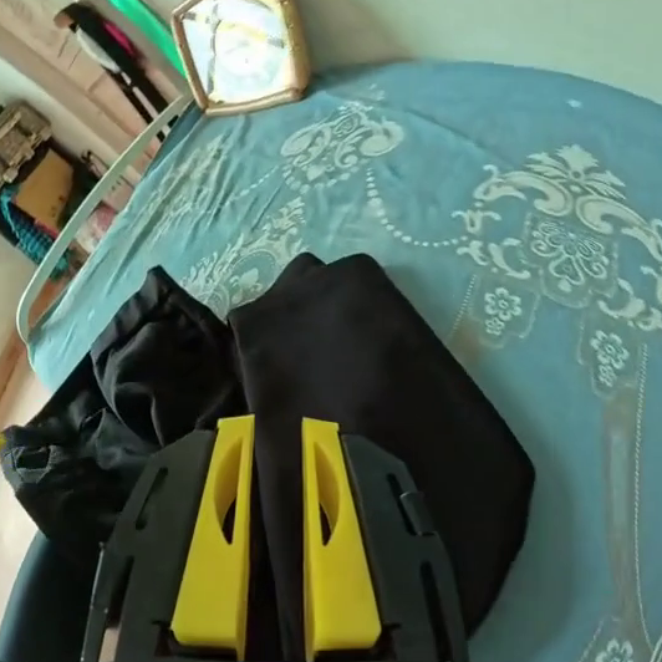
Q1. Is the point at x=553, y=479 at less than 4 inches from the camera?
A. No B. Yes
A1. A

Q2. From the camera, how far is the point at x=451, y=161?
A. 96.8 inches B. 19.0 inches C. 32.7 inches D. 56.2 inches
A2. B

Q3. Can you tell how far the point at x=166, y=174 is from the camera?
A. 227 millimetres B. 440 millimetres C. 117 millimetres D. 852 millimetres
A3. D

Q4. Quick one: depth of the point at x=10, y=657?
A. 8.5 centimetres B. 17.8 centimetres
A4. B

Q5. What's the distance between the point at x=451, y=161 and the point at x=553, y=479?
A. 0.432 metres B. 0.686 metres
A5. A

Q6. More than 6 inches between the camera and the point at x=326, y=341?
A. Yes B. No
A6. A

